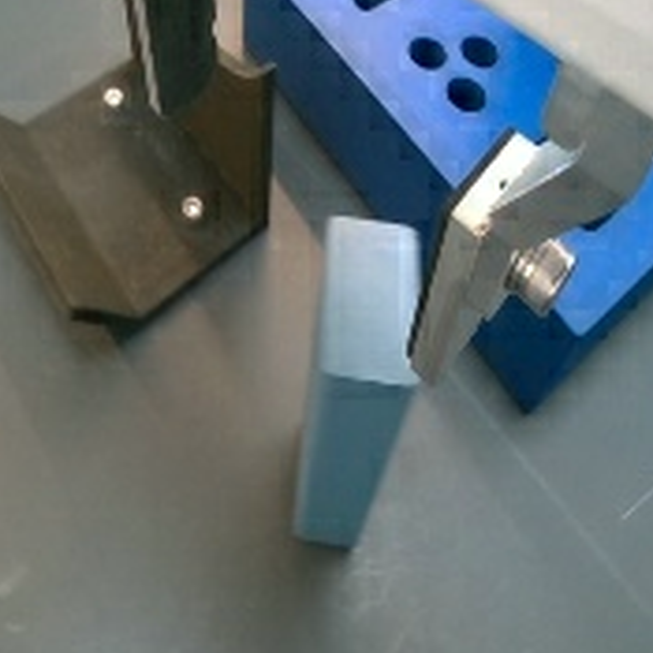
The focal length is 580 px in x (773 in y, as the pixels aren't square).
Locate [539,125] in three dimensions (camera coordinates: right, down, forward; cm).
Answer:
(9.6, -6.9, 27.3)

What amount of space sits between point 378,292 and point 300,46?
7.04 inches

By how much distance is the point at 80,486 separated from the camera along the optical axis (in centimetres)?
23.0

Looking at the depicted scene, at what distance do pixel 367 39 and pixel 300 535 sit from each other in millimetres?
179

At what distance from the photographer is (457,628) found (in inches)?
8.92

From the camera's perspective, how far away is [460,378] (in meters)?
0.27

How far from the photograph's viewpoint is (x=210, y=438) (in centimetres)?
24.5

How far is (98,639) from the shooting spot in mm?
208

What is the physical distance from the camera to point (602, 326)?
0.26m

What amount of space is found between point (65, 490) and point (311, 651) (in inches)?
4.28

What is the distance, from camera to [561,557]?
243mm

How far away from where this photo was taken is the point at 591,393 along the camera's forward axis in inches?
10.89

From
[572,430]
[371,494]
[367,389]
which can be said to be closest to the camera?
[367,389]

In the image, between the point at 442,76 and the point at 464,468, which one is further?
the point at 442,76

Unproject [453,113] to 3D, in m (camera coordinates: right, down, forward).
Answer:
(0.057, -0.073, 0.270)

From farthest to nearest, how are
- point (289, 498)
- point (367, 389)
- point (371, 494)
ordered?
point (289, 498)
point (371, 494)
point (367, 389)

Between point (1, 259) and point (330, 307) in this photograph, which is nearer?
point (330, 307)

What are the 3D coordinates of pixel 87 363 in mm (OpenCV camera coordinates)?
(-107, 13, 253)

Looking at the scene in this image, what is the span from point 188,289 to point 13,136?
110mm

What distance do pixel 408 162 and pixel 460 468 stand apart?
104 mm

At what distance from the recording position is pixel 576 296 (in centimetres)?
23.4

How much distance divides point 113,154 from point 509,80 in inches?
7.86
